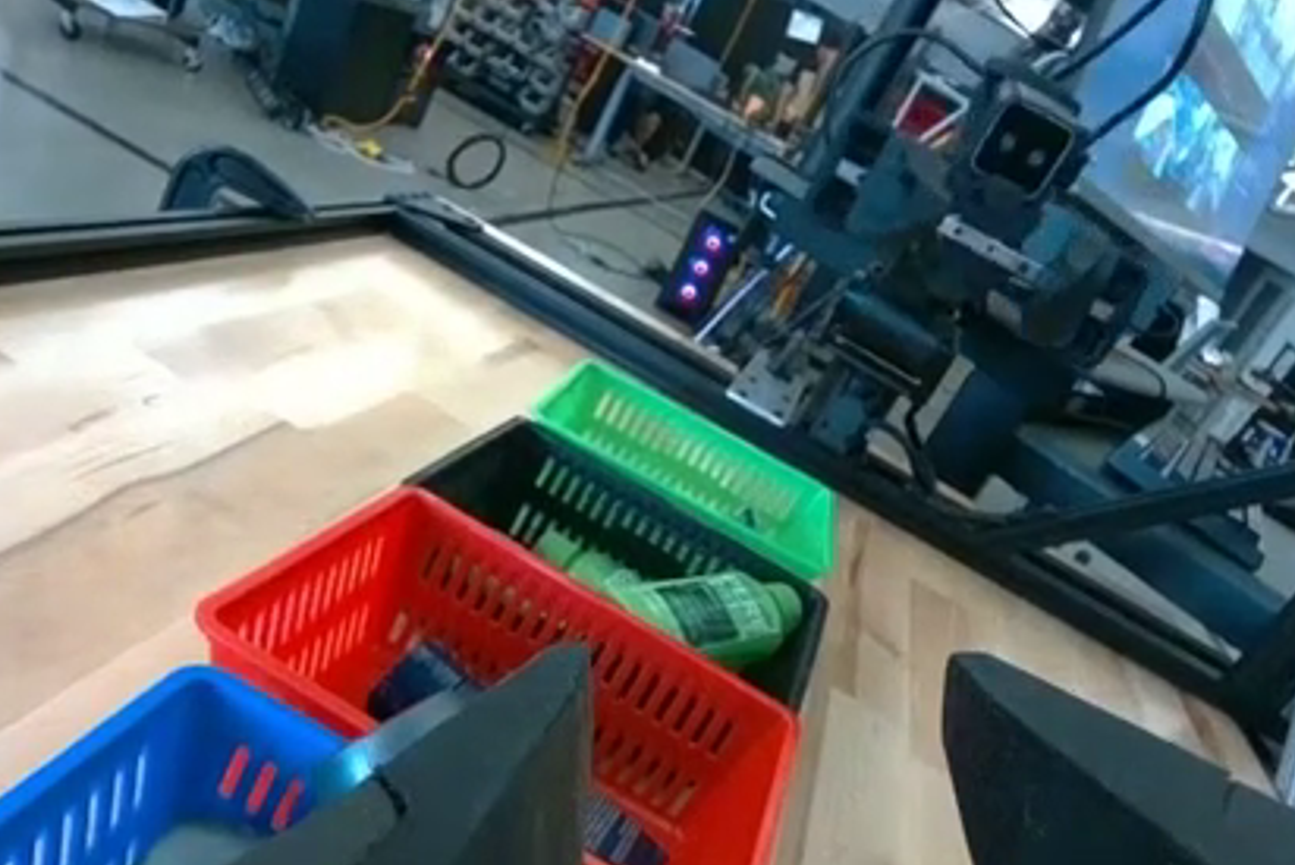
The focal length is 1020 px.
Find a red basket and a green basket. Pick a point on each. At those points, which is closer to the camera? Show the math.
Red basket: pixel (407, 577), depth ≈ 34.0 cm
Green basket: pixel (674, 451), depth ≈ 51.4 cm
Comparison: 34.0 < 51.4
Answer: red basket
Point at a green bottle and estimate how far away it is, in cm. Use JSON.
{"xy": [727, 614], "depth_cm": 36.5}
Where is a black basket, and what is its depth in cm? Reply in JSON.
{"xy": [526, 482], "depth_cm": 43.5}
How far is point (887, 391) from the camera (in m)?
0.725
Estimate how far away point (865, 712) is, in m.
0.488
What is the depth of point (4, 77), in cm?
257.5
